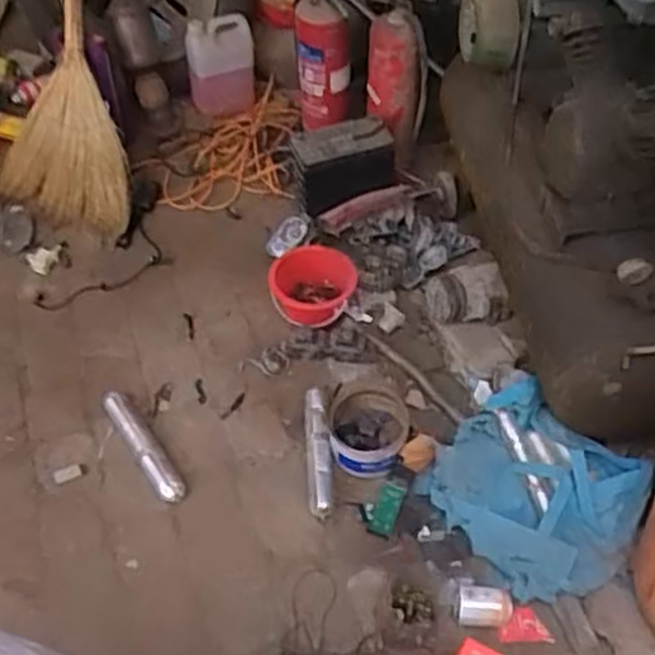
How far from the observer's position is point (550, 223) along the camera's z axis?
56.56 inches

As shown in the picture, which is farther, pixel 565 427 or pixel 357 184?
pixel 357 184

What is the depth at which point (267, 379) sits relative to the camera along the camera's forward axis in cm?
164.4

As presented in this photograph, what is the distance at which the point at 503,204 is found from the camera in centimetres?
162.4

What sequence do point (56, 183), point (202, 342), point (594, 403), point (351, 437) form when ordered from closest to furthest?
1. point (594, 403)
2. point (351, 437)
3. point (202, 342)
4. point (56, 183)

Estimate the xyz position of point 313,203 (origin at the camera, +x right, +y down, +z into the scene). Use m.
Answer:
(-0.031, -0.281, 1.862)

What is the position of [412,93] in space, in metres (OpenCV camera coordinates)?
(0.189, -0.520, 1.817)

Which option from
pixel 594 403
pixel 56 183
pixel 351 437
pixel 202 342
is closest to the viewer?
pixel 594 403

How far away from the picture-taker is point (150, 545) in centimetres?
144.9

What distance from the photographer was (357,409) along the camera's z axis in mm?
1586

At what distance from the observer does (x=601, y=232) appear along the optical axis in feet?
4.58

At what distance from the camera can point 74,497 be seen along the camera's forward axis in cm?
150.2

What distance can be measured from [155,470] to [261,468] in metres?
0.19

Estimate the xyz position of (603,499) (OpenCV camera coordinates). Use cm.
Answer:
(49.1, 30.6, 144.3)

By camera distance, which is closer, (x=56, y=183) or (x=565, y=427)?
(x=565, y=427)

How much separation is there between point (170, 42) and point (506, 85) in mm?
933

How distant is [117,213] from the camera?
1892 mm

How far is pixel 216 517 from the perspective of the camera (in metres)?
1.48

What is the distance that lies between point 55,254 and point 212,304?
1.229 ft

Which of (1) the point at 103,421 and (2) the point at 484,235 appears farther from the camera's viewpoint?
(2) the point at 484,235

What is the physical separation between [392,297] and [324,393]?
0.29 meters

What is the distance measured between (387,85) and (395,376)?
669 millimetres

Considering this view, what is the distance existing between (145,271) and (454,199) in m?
0.70
